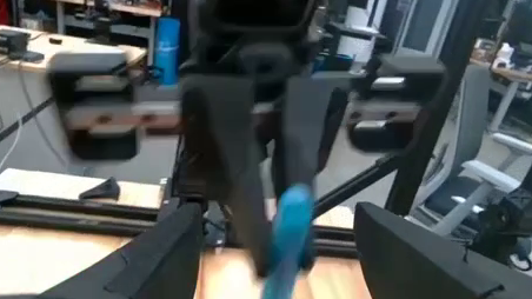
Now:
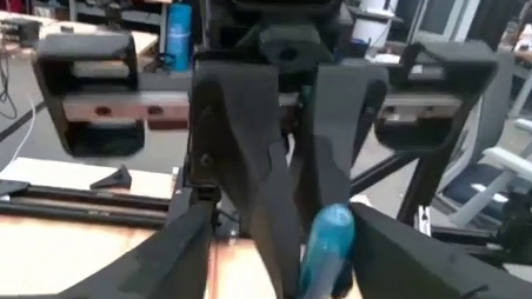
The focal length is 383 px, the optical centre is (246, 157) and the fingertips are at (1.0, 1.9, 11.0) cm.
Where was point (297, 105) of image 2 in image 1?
[274, 112]
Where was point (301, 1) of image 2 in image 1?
[275, 24]
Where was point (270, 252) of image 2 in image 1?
[246, 239]
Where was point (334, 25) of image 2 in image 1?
[305, 43]
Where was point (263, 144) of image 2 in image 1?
[241, 144]
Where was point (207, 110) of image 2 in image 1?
[193, 117]
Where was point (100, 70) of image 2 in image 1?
[100, 83]
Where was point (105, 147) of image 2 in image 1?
[105, 151]
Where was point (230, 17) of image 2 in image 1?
[214, 36]
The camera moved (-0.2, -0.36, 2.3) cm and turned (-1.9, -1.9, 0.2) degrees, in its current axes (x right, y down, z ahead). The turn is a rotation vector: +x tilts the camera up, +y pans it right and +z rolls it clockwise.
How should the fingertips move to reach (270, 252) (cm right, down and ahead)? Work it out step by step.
In image 1: (246, 239)
Lens distortion: small
Without the rotation = (246, 239) rotated by (1.9, 1.9, -0.2) degrees = (259, 226)
Parallax in y = 226 − 252 = -26 px
Pixels from centre = 226 − 157 = 69 px
Depth = (focal length × move down − pixels from centre × move ahead) / parallax = (383 × (-0.36) − 69 × 2.3) / (-26) = (-137.88 − 158.7) / (-26) = -296.58 / (-26) = 11.4 cm
Right of the camera = (x − centre x) × depth / focal length = (270 − 246) × 11.4 / 383 = 0.7 cm
Down from the camera = (y − centre y) × depth / focal length = (252 − 157) × 11.4 / 383 = 2.8 cm
Offset = (right, down, depth) − fingertips = (0.7, 2.8, 11.4) − (1.0, 1.9, 11.0) = (-0.3, 0.9, 0.4) cm
Would closing now pinch that exact spot? maybe
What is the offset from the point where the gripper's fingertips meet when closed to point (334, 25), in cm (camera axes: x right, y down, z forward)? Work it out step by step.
In image 1: (305, 43)
Lens distortion: small
Without the rotation = (305, 43) rotated by (1.9, 1.9, -0.2) degrees = (318, 28)
Parallax in x = 318 − 334 = -16 px
Pixels from centre = 318 − 246 = 72 px
Depth = (focal length × move right − pixels from centre × move ahead) / parallax = (383 × (-0.2) − 72 × 2.3) / (-16) = (-76.6 − 165.6) / (-16) = -242.2 / (-16) = 15.1 cm
Right of the camera = (x − centre x) × depth / focal length = (334 − 246) × 15.1 / 383 = 3.5 cm
Down from the camera = (y − centre y) × depth / focal length = (25 − 157) × 15.1 / 383 = -5.2 cm
Offset = (right, down, depth) − fingertips = (3.5, -5.2, 15.1) − (1.0, 1.9, 11.0) = (2.5, -7.1, 4.1) cm
Would closing now pinch that exact spot? no
